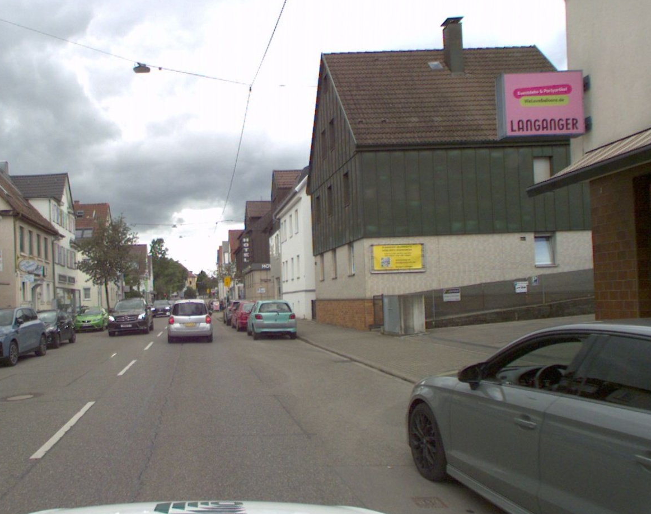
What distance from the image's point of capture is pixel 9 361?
42.3 feet

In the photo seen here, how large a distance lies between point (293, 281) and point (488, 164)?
52.0ft

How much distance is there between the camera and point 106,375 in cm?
1094

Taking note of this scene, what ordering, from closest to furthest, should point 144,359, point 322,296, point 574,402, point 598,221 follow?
point 574,402 → point 598,221 → point 144,359 → point 322,296

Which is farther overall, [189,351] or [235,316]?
[235,316]

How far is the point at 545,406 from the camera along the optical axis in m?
3.40

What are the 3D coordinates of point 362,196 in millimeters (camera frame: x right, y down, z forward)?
(1097, -2211, 21487)

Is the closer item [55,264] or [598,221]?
[598,221]

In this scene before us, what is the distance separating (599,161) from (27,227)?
2848 centimetres

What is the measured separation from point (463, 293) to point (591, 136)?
11132mm

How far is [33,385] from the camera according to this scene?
9.65 meters

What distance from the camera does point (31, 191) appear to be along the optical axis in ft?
117

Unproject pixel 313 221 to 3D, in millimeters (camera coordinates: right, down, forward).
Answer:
(-949, -1798, 29075)

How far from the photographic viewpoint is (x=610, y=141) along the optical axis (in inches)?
378

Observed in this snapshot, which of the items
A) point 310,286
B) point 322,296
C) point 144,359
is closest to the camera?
point 144,359

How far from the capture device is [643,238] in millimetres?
9350

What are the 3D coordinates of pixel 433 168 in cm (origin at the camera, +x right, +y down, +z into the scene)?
(366, -322, 2220)

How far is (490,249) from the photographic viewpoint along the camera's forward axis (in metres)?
22.5

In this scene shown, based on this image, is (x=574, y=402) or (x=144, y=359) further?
(x=144, y=359)

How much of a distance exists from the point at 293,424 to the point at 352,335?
13.7 meters

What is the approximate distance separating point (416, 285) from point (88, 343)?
43.0ft

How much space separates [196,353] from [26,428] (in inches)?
371

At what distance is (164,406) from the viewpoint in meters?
7.42
